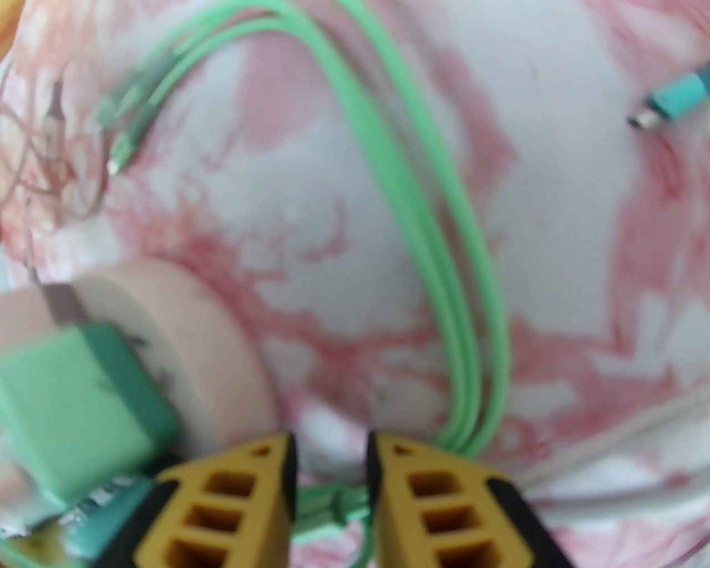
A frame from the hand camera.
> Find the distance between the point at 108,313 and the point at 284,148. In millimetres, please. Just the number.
73
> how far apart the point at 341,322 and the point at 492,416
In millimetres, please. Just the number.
44
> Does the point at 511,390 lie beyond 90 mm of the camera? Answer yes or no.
no
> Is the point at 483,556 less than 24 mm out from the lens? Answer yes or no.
no
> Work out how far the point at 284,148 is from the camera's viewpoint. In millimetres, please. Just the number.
85
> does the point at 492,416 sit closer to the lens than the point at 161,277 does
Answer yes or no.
yes
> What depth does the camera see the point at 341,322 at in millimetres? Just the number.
91
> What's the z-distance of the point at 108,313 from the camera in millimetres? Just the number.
98
